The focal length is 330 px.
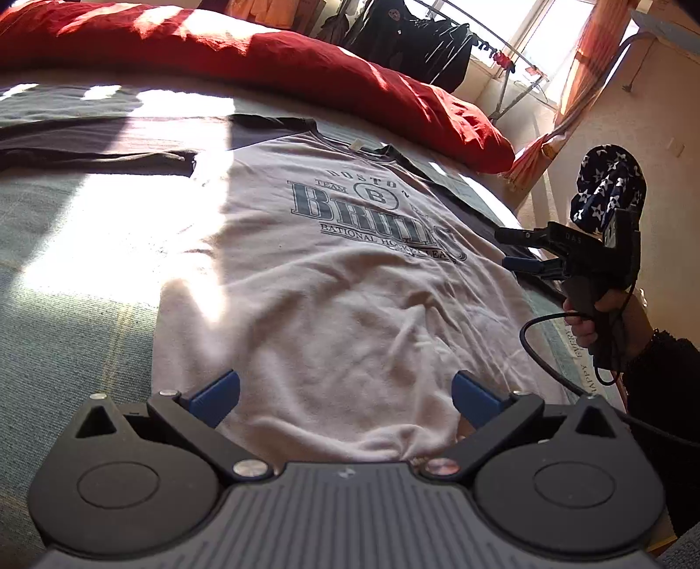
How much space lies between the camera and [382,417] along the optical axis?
198mm

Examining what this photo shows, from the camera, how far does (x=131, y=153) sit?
259 mm

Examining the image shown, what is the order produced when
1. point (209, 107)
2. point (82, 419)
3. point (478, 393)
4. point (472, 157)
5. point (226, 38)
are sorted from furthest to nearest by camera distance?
1. point (472, 157)
2. point (226, 38)
3. point (209, 107)
4. point (478, 393)
5. point (82, 419)

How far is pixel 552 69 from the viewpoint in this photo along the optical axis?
161.1 cm

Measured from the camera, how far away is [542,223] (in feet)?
5.434

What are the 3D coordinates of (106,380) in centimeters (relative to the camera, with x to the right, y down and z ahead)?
(-13.0, 4.6, 13.7)

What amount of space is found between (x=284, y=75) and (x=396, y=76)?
0.432 metres

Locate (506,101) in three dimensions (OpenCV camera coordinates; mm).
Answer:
(1255, -1521, 2001)

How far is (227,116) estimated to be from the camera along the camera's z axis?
0.417 metres

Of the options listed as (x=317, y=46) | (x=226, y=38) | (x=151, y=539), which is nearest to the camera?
(x=151, y=539)

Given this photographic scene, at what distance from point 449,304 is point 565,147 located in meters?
1.951

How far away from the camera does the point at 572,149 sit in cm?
146.4

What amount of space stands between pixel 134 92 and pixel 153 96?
0.049 m

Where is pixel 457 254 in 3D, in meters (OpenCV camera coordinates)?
(0.142, -0.053, 0.398)

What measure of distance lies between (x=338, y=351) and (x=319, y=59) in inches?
28.20

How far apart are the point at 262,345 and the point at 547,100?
2485mm

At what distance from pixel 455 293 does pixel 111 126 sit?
47.6cm

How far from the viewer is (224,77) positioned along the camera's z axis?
55.6 cm

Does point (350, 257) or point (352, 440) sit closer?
point (352, 440)

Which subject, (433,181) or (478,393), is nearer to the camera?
(478,393)

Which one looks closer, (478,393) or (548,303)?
(478,393)

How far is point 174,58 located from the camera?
0.485 m

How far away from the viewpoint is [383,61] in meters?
1.259
